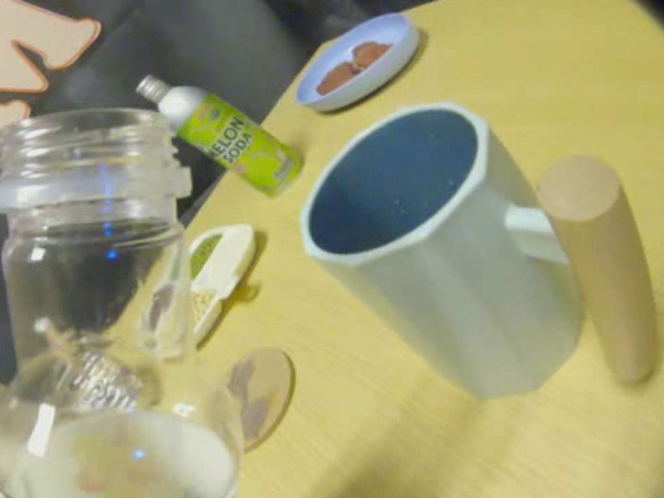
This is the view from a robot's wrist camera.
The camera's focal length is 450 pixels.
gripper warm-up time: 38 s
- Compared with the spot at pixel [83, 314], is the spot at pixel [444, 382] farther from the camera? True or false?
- True
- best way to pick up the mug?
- grip it by the handle
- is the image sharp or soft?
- soft, a bit blurry
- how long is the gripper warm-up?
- 38 s
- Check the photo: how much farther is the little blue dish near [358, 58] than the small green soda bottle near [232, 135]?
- 4.0 in
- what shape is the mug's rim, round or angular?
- angular, many-sided
